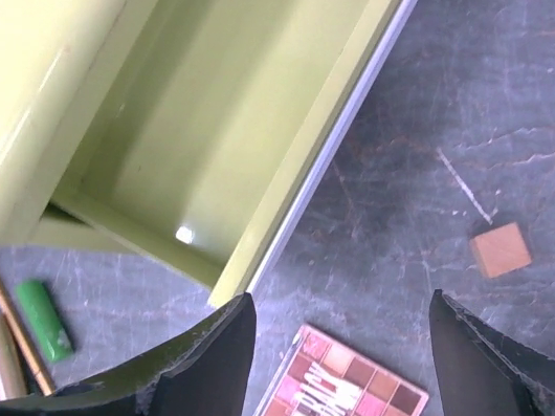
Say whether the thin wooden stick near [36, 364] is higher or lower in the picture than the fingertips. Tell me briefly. The thin wooden stick near [36, 364] is lower in the picture.
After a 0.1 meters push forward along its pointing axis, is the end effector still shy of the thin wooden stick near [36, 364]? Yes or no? no
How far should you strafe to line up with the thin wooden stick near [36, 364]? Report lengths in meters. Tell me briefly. Roughly 0.250 meters left.
